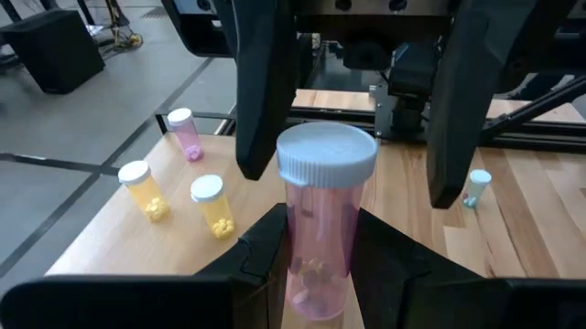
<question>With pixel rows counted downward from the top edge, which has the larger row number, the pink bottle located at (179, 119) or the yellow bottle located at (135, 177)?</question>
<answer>The yellow bottle.</answer>
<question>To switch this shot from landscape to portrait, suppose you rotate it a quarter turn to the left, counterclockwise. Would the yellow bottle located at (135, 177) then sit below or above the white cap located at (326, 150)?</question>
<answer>Below.</answer>
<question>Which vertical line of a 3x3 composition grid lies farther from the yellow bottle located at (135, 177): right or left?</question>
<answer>Right.</answer>
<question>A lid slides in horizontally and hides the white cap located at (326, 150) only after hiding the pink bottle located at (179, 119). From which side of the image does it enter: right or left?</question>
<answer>Left.</answer>
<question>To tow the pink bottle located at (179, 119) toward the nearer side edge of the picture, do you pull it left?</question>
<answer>Yes.</answer>
